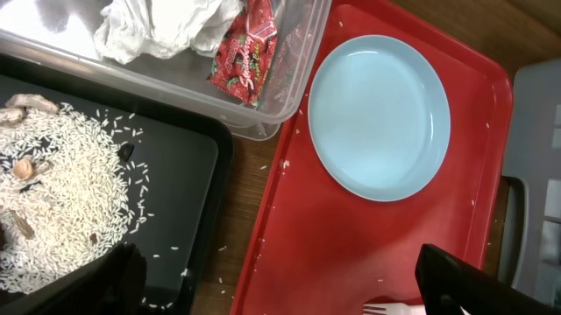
Compare the depth of pixel 446,80 and pixel 35,217; which is closer to the camera? pixel 35,217
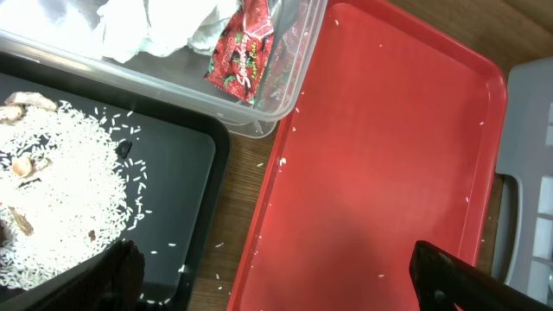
Compare the depth of pixel 403,292 and pixel 451,262; which is closer to the camera? pixel 451,262
